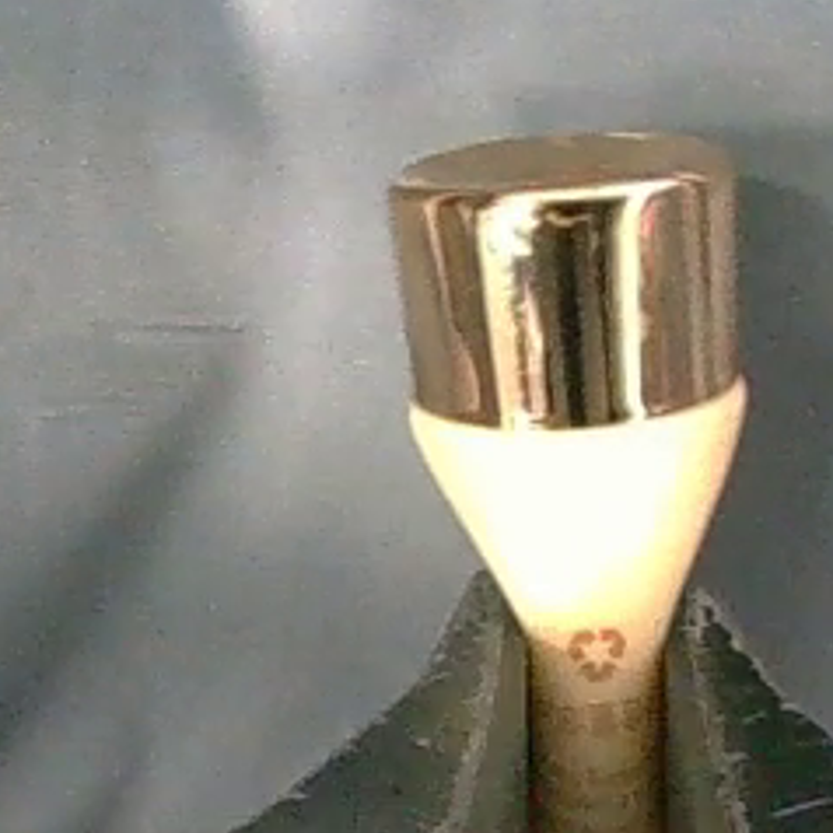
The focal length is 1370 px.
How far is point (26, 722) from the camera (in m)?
0.153
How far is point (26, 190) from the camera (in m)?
0.138
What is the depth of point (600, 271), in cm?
11.1
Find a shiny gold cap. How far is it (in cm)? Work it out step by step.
Position in the image: (565, 260)
Edge pixels: (402, 283), (734, 276)
Apparent size = √((734 − 402)² + (283 − 276)²) = 332 px
Actual size ≈ 2.9 cm
Depth = focal length × actual size ÷ apparent size = 1370 × 2.9 ÷ 332 = 12.0 cm
